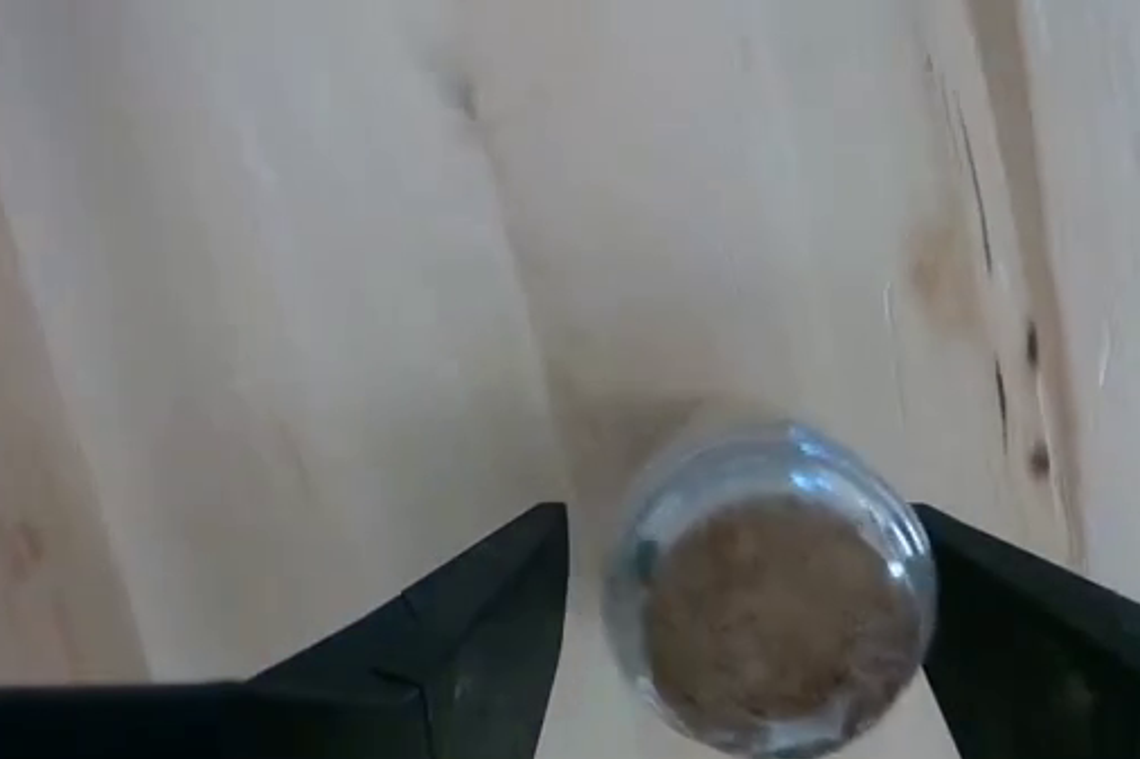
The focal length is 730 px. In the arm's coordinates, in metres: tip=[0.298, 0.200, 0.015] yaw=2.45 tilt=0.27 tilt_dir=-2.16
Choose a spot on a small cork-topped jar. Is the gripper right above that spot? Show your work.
Small cork-topped jar: pixel (771, 586)
Spot straight below the gripper: (736, 534)
Offset right in the picture ~ 0.003 m
Offset up in the picture ~ 0.001 m
Picture right, in the arm's axes = (cos(yaw), sin(yaw)) = (cos(2.45), sin(2.45)) = (-0.770, 0.638)
Picture up, in the arm's axes = (-sin(yaw), cos(yaw)) = (-0.638, -0.770)
Move = offset right * picture right + offset up * picture up = 0.003 * (-0.770, 0.638) + 0.001 * (-0.638, -0.770) = (-0.003, 0.001) m
Goal = tip + move = (0.298, 0.200) + (-0.003, 0.001) = (0.295, 0.201) m
Length of the move = sqrt((-0.003)**2 + 0.001**2) = 0.003 m
Lined up (within 0.02 m)? 0.003 < 0.02, so yes
